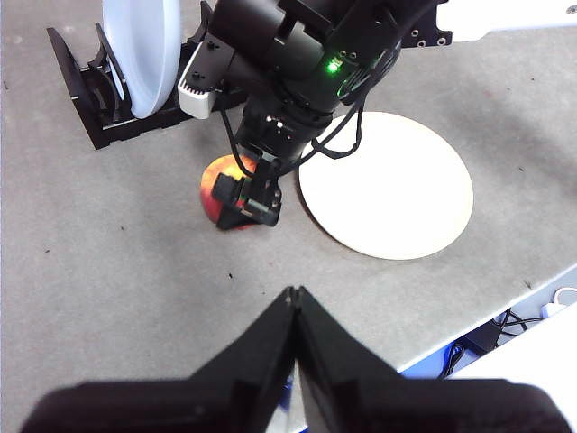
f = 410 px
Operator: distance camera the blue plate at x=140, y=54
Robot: around 49.4 cm
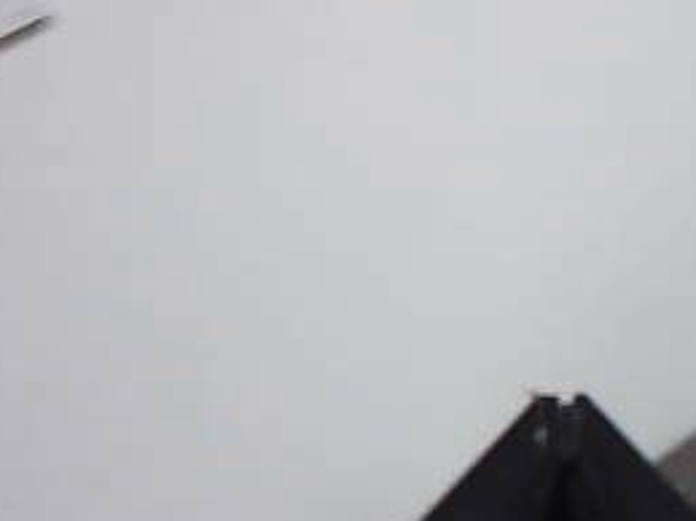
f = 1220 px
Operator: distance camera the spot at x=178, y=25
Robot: around 80.1 cm
